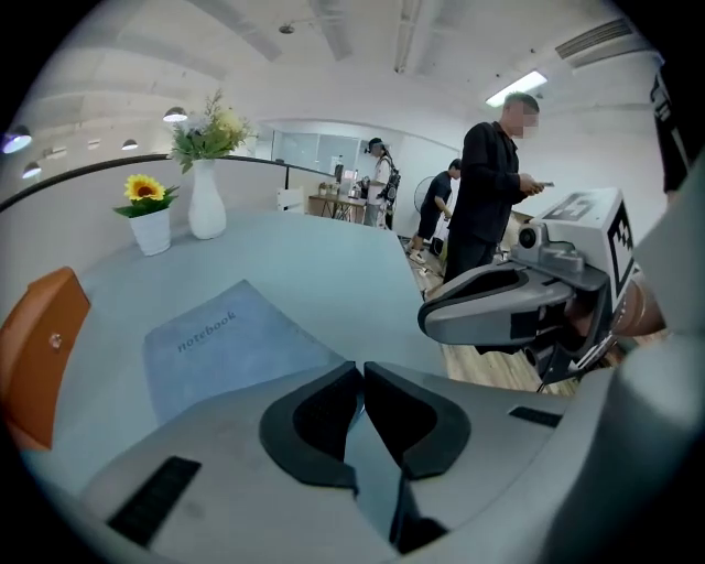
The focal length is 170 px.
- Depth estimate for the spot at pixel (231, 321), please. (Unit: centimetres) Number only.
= 14.7
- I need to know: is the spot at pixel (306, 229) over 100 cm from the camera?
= No.
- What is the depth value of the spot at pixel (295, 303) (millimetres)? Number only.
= 226
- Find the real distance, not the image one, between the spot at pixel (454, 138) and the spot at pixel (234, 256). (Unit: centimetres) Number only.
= 402.9
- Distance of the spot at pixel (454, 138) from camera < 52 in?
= No.
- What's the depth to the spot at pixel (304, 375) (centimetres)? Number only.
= 8.4
